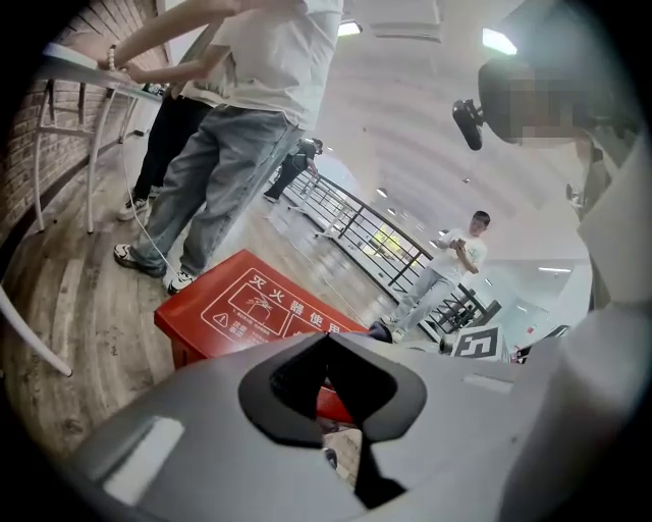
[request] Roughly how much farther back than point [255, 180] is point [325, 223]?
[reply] About 2.9 metres
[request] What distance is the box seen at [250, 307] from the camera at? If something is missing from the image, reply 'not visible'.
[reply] About 0.2 metres
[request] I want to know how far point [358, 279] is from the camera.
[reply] About 2.3 metres
